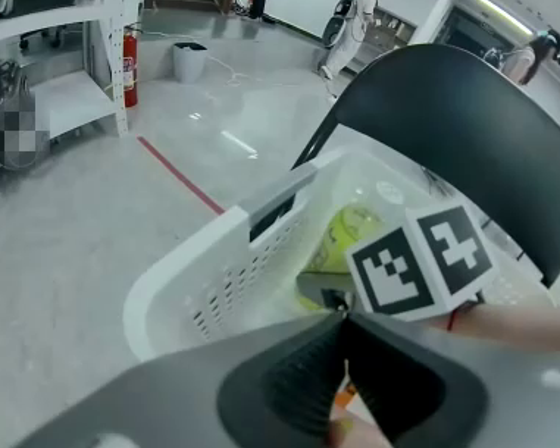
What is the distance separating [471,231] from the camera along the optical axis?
0.107m

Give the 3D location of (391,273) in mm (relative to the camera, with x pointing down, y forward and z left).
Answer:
(33, 124, -68)

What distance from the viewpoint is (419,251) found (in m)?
0.106

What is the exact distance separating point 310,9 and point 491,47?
14.431ft

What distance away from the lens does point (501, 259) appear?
174mm

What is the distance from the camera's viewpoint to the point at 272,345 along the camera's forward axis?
8.5 cm

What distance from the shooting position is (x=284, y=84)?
1.955 metres

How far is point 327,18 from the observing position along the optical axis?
287.6 centimetres

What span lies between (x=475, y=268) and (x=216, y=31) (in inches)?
130.64

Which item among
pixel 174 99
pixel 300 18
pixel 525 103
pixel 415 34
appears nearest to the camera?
pixel 525 103

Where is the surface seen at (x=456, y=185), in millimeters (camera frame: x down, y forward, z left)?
(-51, 238, -239)

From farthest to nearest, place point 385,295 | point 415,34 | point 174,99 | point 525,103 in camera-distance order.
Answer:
point 415,34 > point 174,99 > point 525,103 > point 385,295

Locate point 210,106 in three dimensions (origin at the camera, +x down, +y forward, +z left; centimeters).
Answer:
(-76.3, 139.0, 49.1)

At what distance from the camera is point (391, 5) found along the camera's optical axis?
2.176 meters

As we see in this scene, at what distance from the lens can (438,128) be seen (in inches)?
8.82

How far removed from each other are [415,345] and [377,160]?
201 mm

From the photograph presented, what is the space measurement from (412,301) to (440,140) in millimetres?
238

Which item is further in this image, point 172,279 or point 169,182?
point 169,182

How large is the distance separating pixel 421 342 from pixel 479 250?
0.272ft

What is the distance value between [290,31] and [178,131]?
3.703 meters

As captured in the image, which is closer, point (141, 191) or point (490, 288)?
point (490, 288)

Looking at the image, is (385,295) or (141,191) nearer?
(385,295)

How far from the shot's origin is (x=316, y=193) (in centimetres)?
21.3
